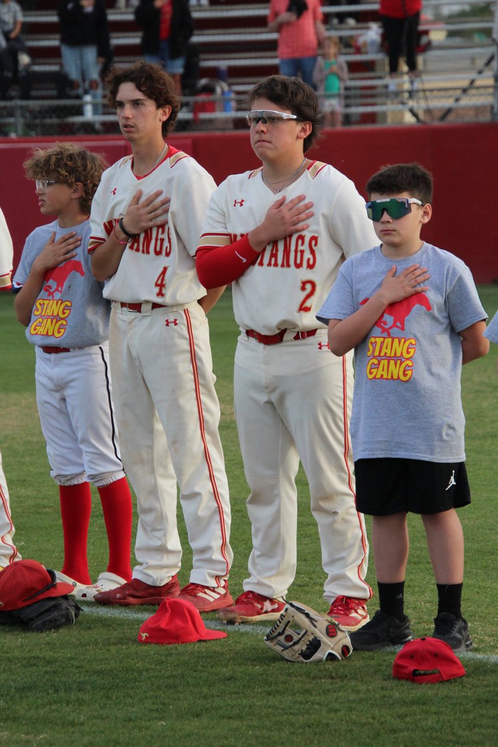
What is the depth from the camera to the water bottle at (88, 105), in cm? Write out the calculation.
Opposite edges: (87, 93), (88, 119)
Real size across the line of sight ~ 39.1 cm
Size in the image = sqrt((88 - 87)**2 + (119 - 93)**2) = 26 px
Focal length ~ 2150 px
Depth = focal length * real size / size in the image = 2150 * 39.1 / 26 = 3233.3 cm
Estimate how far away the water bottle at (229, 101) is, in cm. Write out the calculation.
Opposite edges: (227, 90), (229, 112)
Real size across the line of sight ~ 35.2 cm
Size in the image = sqrt((229 - 227)**2 + (112 - 90)**2) = 22 px
Depth = focal length * real size / size in the image = 2150 * 35.2 / 22 = 3440.0 cm
